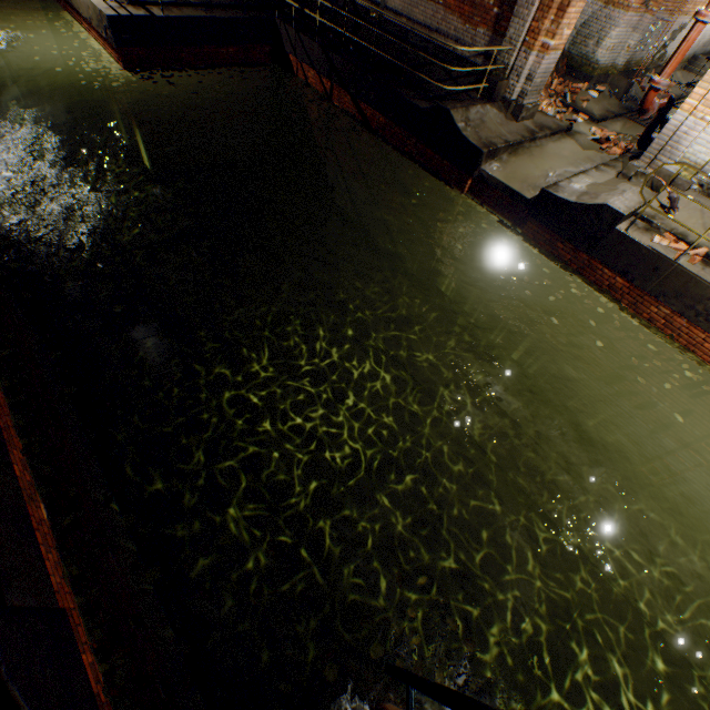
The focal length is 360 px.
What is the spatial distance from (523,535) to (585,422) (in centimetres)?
339

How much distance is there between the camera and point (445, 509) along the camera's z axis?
8.54 metres

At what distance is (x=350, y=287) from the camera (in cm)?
1202

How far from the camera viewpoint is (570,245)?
777cm

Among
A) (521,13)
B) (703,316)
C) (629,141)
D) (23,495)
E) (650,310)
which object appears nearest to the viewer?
(23,495)

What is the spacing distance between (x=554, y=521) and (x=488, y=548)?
178cm

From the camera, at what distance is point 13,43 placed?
1496 cm

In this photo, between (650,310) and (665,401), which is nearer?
(650,310)

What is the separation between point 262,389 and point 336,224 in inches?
279

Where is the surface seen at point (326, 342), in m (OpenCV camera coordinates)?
(-0.87, -0.39, 10.91)

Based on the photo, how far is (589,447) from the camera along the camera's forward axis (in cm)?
922

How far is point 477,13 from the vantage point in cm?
915

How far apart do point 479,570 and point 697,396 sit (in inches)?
227

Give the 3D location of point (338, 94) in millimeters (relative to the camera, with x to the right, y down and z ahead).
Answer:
(-498, -8055, 10992)

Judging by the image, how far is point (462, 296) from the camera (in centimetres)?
1098

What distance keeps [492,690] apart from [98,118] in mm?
22265

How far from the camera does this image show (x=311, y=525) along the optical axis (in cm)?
770

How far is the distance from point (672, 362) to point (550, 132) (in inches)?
269

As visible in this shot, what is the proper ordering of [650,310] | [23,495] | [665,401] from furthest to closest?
1. [665,401]
2. [650,310]
3. [23,495]

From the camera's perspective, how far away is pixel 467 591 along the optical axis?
7602 mm

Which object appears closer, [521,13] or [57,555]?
[57,555]

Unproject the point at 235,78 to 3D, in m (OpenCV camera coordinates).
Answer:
(-4.07, -9.44, 12.10)
